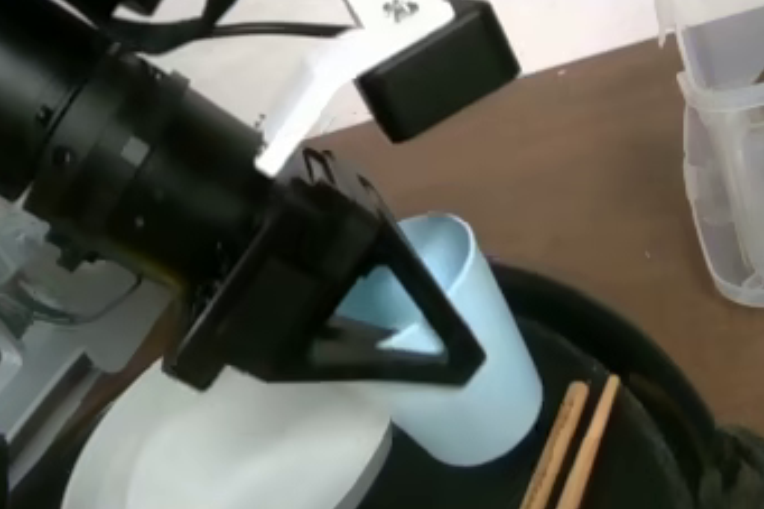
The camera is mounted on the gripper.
How much more must the gripper move forward for its fingers to be level with the light-blue cup in m? Just the number.
Answer: 0.151
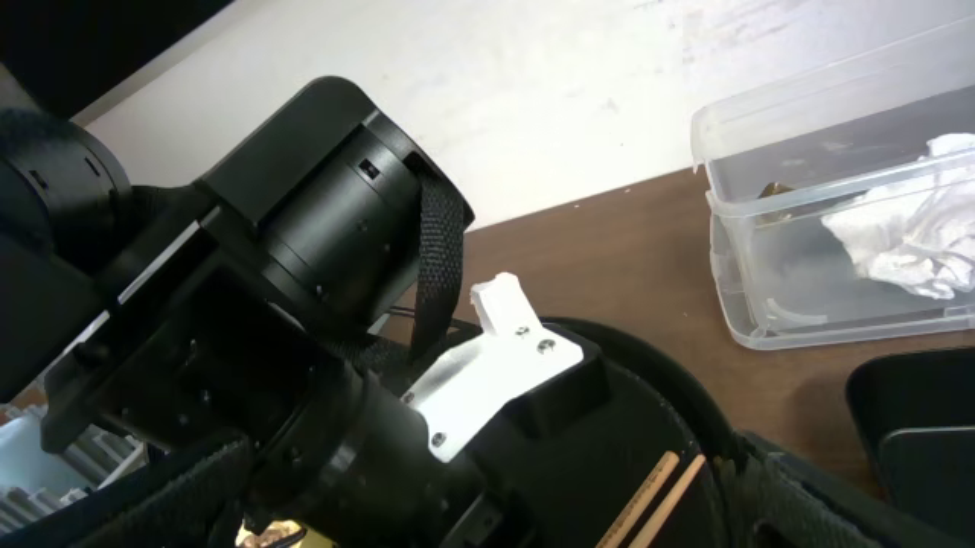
How much more must the gripper move forward for its fingers to be level with the white tissue in m? Just the number.
Answer: 0.173
